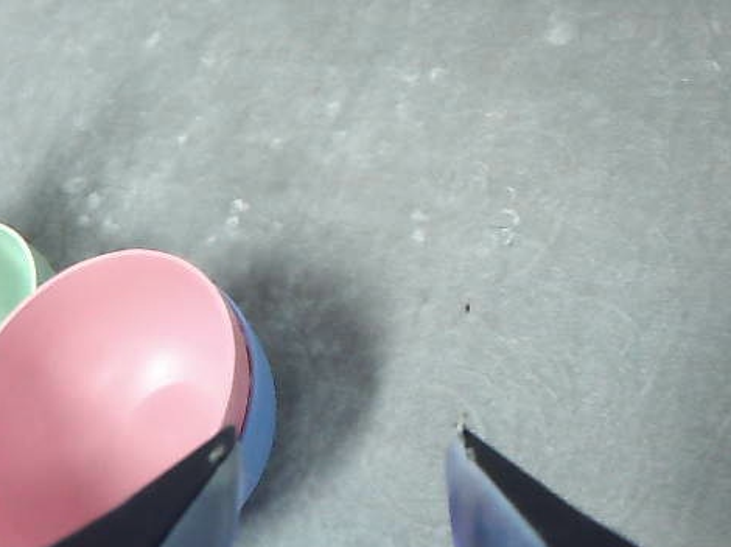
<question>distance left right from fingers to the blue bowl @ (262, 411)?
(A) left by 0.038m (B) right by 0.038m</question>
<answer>(A) left by 0.038m</answer>
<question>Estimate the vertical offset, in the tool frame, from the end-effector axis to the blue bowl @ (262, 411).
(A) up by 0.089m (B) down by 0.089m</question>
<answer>(B) down by 0.089m</answer>
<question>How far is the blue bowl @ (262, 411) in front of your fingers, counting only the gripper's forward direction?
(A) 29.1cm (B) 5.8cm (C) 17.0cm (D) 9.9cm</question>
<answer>(C) 17.0cm</answer>
